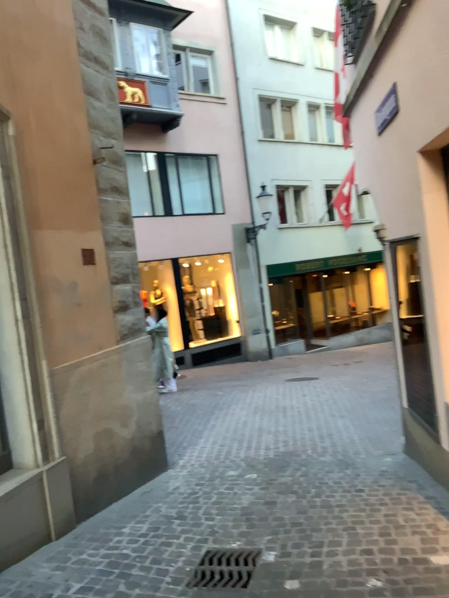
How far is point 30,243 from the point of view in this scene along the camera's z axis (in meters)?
3.56

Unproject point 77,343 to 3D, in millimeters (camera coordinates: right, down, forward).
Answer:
(-1160, 404, 3990)

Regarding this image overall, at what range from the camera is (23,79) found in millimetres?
3648

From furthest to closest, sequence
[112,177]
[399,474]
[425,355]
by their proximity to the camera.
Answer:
[112,177], [399,474], [425,355]

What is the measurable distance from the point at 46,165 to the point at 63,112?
0.56m

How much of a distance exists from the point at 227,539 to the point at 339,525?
29.5 inches

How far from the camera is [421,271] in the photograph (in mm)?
3662

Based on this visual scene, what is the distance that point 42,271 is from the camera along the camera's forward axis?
3676 millimetres

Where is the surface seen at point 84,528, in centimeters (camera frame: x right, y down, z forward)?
(-101, 171, 365)

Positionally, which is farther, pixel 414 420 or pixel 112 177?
pixel 112 177

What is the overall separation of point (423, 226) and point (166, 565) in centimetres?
277

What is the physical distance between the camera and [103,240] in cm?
450

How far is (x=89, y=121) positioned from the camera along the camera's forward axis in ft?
14.6

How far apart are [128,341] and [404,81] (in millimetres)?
3145

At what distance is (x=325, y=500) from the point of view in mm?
3807

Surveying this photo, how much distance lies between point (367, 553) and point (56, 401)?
230 centimetres

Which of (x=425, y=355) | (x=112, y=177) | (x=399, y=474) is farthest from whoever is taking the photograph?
(x=112, y=177)

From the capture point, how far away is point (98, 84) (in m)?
4.66

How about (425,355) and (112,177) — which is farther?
(112,177)

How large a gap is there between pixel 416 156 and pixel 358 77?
6.26 feet

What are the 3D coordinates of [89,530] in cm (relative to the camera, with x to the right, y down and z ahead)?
(-97, 171, 361)

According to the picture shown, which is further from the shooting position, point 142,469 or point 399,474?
point 142,469

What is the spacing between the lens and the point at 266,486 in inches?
167
